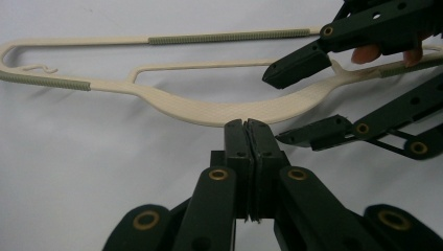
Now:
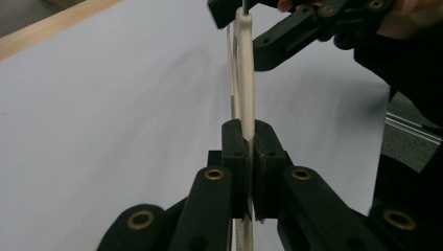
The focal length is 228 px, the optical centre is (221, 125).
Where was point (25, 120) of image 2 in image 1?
[108, 22]
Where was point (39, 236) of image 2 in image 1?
[106, 156]
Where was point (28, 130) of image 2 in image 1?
[110, 34]
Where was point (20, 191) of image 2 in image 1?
[94, 101]
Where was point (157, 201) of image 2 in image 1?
hidden
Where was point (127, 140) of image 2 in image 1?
[214, 71]
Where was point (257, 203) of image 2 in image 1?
on the gripper
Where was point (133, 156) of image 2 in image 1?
[218, 92]
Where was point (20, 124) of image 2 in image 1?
[103, 26]
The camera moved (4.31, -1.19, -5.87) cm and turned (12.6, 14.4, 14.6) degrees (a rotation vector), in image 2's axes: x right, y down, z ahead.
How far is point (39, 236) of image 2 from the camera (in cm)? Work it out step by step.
In image 1: (106, 156)
Lens distortion: small
Without the rotation = (106, 156) rotated by (-12.6, -14.4, -14.6) degrees = (31, 266)
Parallax in y = 266 − 236 = 30 px
Pixels from centre = 266 − 125 = 141 px
Depth = (focal length × move down − pixels from centre × move ahead) / parallax = (228 × (-1.19) − 141 × (-5.87)) / 30 = (-271.32 − (-827.67)) / 30 = 556.35 / 30 = 18.5 cm
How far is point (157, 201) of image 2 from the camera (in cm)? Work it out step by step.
In image 1: hidden, so can't triangulate
Depth by eye ≈ 21.5 cm
